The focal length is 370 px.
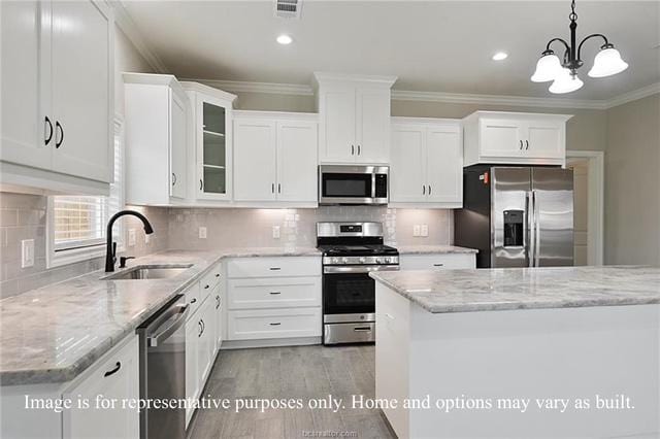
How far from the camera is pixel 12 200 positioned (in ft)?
5.06

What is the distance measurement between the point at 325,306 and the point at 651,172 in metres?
3.86

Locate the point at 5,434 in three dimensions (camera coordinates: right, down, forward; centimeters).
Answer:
(-74, 49, 83)

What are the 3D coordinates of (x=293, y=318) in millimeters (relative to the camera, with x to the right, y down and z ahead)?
(-348, 945, 3479)

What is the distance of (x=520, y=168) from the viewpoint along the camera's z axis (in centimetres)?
357

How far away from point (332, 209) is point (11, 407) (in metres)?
3.38

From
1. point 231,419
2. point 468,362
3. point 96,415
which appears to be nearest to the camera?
point 96,415

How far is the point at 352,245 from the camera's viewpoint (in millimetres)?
4020

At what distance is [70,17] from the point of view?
1.37 metres

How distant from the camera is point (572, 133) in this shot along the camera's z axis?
4.54 m

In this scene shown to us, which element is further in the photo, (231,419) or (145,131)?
(145,131)

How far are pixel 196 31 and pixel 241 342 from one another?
2.69 metres

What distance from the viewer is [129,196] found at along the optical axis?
2660 millimetres

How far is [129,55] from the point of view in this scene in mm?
2768

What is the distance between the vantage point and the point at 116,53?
2490 mm

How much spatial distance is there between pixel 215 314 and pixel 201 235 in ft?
4.00

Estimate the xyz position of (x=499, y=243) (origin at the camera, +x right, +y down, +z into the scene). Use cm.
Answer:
(164, 23, 353)

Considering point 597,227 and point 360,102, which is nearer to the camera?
point 360,102

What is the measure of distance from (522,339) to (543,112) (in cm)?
380

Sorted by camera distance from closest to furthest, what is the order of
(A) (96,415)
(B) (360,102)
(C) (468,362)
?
(A) (96,415) < (C) (468,362) < (B) (360,102)

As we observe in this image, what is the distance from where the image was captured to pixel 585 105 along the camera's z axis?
451cm

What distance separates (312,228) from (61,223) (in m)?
2.46

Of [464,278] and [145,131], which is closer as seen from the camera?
[464,278]
